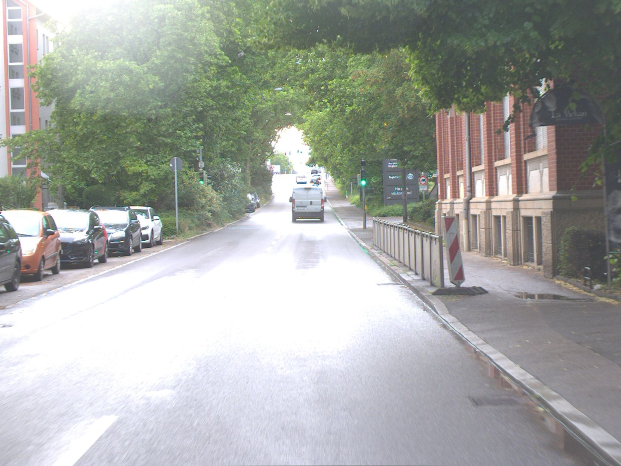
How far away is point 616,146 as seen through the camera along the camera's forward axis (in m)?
19.5

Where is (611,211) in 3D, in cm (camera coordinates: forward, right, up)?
(2290, 519, 36)

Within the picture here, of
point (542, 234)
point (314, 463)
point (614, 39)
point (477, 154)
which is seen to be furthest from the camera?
point (477, 154)

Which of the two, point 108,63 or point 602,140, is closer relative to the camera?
point 602,140

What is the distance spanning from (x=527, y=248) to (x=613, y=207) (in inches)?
185

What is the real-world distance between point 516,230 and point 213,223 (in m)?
35.5

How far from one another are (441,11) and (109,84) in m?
36.4

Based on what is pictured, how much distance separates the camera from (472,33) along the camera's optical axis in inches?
706

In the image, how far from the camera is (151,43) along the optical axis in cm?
6236

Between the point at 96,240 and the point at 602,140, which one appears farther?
the point at 96,240

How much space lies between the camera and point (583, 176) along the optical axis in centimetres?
2303

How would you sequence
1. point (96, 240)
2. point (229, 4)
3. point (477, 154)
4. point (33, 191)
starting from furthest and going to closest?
point (33, 191) → point (229, 4) → point (477, 154) → point (96, 240)

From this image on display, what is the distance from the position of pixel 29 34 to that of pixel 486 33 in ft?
207

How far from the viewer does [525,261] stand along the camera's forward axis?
27570 millimetres

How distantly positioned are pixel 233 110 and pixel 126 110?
1997 centimetres

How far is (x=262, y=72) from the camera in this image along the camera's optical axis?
3142 inches

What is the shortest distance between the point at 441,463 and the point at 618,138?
12440mm

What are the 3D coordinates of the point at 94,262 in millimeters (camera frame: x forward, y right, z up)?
(33784, -5463, -742)

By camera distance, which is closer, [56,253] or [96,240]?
[56,253]

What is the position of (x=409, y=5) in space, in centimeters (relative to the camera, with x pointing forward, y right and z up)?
(1699, 126, 289)

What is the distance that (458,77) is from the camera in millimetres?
20995

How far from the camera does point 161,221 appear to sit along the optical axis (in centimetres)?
4704

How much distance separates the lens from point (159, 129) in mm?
54662
